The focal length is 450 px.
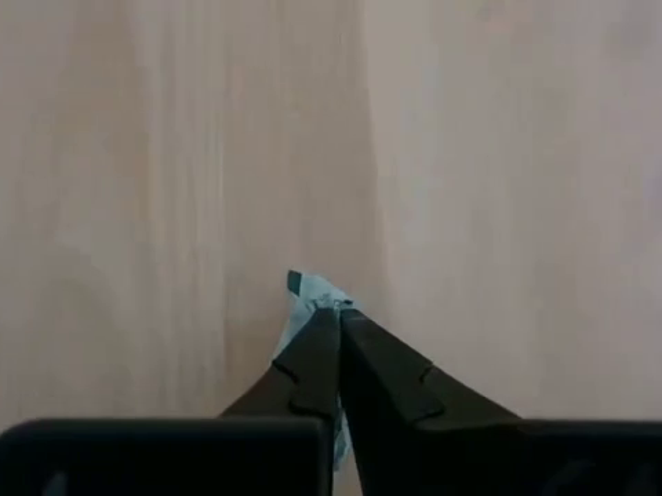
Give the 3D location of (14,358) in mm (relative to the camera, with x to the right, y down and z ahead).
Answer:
(-86, 30, 113)

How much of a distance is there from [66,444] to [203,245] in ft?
0.332

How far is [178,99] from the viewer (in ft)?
0.463

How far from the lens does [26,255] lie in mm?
119

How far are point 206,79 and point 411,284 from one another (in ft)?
0.312

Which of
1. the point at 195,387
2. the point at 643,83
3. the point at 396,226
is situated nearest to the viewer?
the point at 195,387

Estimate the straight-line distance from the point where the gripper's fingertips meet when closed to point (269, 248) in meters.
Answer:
0.038

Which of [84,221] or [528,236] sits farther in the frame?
[528,236]

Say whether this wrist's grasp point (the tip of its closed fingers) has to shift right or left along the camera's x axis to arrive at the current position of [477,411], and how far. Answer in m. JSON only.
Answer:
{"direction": "right", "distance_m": 0.019}

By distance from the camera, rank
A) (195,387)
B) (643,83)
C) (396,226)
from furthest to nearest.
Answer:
(643,83)
(396,226)
(195,387)

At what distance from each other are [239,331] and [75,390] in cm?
4.7

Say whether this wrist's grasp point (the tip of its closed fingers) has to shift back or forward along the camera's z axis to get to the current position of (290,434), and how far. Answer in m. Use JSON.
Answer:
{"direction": "back", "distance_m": 0.075}

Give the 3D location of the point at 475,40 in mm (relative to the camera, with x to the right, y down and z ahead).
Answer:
(55, -79, 175)

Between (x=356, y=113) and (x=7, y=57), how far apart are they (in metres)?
0.113

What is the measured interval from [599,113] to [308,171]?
118 mm

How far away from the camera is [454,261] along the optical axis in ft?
0.490

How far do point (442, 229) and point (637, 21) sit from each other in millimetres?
137

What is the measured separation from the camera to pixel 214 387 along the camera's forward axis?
0.123 meters

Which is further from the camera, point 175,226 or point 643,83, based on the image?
point 643,83

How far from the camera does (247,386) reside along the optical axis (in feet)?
0.411

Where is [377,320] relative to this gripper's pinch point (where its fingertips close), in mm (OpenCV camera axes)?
(13, 3, 29)

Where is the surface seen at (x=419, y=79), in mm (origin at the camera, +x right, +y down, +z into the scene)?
(32, -61, 165)

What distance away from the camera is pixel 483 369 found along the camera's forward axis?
14.3cm

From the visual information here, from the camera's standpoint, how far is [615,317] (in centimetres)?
15.8

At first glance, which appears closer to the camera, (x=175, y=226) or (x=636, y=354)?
(x=175, y=226)

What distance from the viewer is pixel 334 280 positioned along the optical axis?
139 mm

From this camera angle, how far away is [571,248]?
0.528 ft
